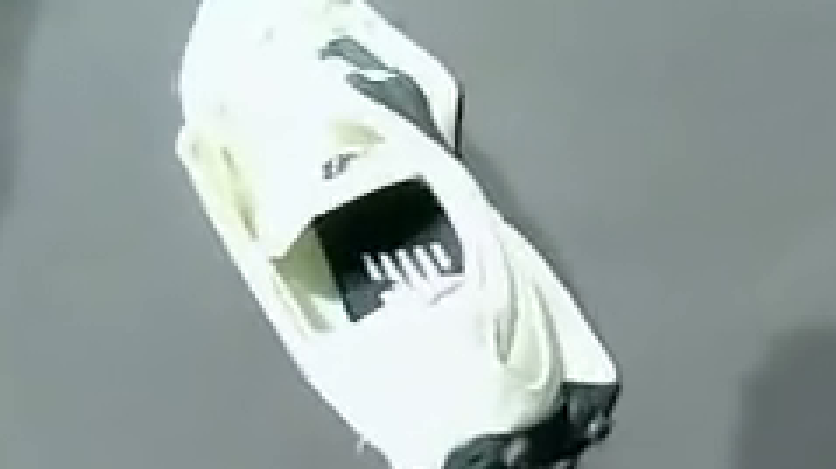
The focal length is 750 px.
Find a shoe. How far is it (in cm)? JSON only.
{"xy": [421, 313], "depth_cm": 18.1}
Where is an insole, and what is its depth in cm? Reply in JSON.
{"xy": [390, 243], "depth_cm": 27.6}
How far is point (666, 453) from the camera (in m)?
0.262
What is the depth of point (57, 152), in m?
0.427
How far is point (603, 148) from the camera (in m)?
0.310
